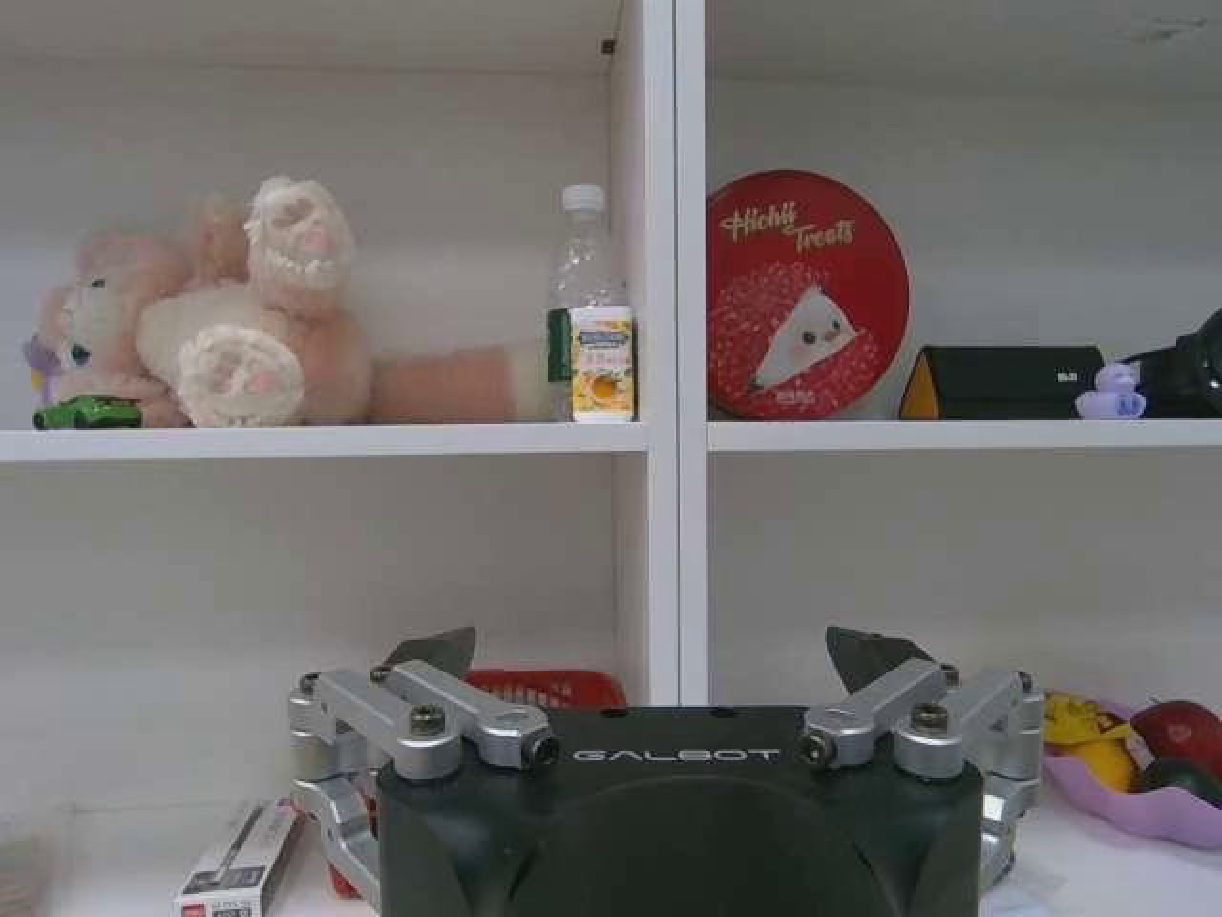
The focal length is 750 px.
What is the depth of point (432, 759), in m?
0.132
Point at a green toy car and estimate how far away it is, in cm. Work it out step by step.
Pixel: (86, 409)
Endpoints: (35, 412), (142, 412)
Apparent size = 142 − 35 = 107 px
Physical size ≈ 7.6 cm
Distance = focal length × physical size ÷ apparent size = 750 × 7.6 ÷ 107 = 53.3 cm
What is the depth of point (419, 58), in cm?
65.0
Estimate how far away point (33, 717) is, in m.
0.671
